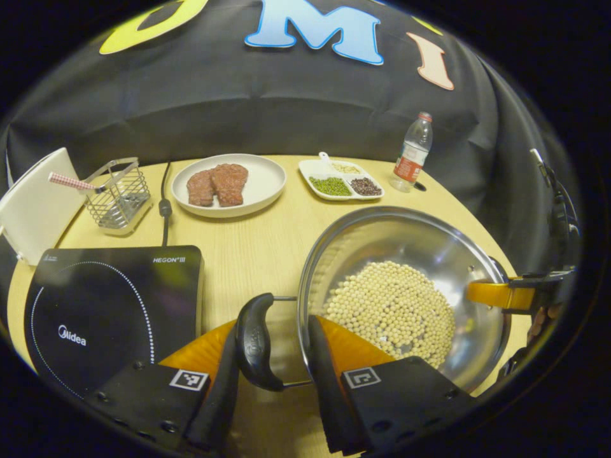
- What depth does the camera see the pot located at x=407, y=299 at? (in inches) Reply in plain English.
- From where the picture was taken, the pot located at x=407, y=299 is about 9.0 in away.
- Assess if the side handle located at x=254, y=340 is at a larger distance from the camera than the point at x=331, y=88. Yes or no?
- No
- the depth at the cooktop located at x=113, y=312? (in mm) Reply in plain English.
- Along the camera's viewing axis, the cooktop located at x=113, y=312 is 109 mm out.
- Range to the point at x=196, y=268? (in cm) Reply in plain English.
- The camera is separated from the point at x=196, y=268 by 17.4 cm.
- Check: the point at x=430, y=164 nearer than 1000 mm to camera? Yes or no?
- Yes
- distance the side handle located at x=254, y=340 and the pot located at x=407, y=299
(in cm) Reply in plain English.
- Straight-line distance, the side handle located at x=254, y=340 to the pot located at x=407, y=299: 21.1 cm.
